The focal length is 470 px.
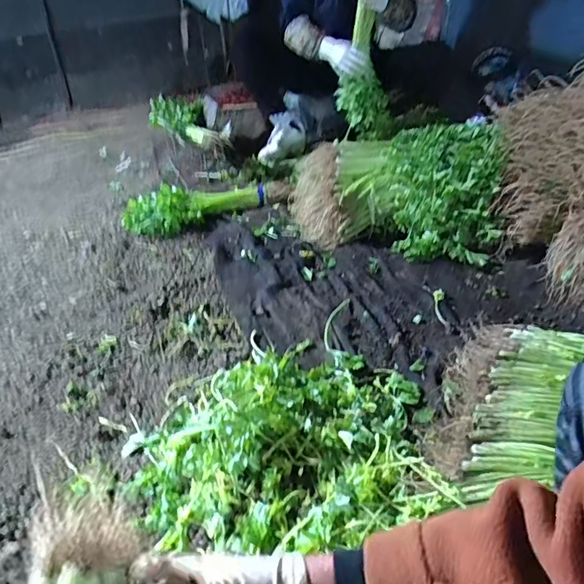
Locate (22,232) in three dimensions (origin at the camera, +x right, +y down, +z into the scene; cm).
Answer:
(-89.7, -19.9, 157.9)

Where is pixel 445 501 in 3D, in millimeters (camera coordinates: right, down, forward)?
(222, 304, 687)

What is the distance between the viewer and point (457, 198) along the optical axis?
3.960 feet

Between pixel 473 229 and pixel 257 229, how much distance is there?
1.997 ft

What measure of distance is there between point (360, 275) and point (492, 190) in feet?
1.335

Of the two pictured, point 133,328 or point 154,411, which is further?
point 133,328

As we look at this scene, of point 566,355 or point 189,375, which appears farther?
point 189,375

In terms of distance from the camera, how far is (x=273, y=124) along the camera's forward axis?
1.907m

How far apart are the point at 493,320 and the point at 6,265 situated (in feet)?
4.450

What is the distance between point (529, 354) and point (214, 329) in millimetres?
659

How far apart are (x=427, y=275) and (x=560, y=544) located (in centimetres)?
92.8

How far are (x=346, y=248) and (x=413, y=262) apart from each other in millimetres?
183

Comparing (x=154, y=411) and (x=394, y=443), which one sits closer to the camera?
(x=394, y=443)

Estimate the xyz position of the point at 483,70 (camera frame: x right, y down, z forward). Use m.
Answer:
(0.764, -0.881, 1.887)

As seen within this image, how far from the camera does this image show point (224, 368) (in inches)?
39.90

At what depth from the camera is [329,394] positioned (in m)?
0.865

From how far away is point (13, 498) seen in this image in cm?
80.3

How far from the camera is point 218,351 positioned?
104.9cm

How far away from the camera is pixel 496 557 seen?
1.064ft

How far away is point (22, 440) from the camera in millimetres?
902

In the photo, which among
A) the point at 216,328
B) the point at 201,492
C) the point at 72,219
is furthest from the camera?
the point at 72,219

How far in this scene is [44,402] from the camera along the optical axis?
974 mm

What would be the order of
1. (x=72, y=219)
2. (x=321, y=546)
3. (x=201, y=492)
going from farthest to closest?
(x=72, y=219) > (x=201, y=492) > (x=321, y=546)
